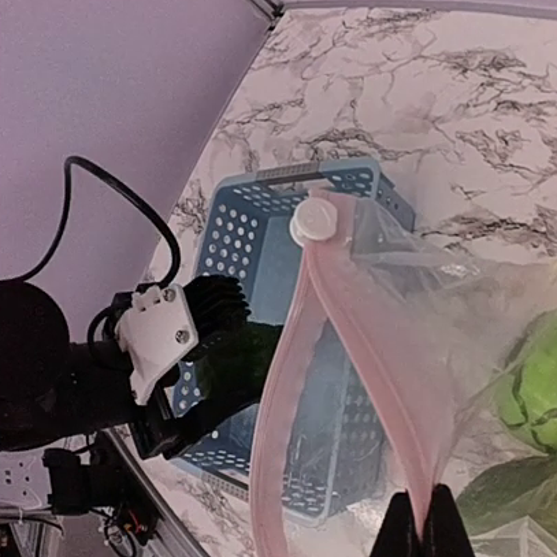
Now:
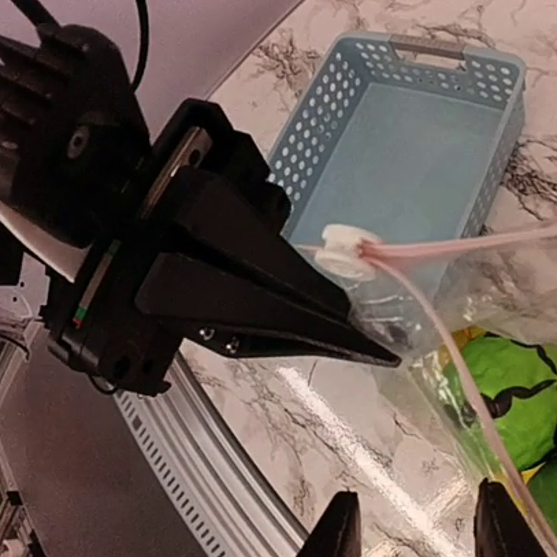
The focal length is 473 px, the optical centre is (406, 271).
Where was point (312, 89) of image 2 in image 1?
[204, 250]
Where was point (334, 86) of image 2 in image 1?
[229, 238]
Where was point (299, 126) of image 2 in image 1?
hidden
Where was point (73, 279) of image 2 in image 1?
moved
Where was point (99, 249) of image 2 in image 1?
moved
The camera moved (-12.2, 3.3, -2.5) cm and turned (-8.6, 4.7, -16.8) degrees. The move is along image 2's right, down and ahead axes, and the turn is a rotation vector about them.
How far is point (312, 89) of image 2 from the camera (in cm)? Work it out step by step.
Same point in image 1: (204, 250)
Lens distortion: too large to triangulate
Depth by eye ≈ 45.1 cm
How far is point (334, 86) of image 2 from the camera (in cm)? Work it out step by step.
Same point in image 1: (229, 238)
Lens distortion: too large to triangulate
Depth by eye ≈ 47.6 cm
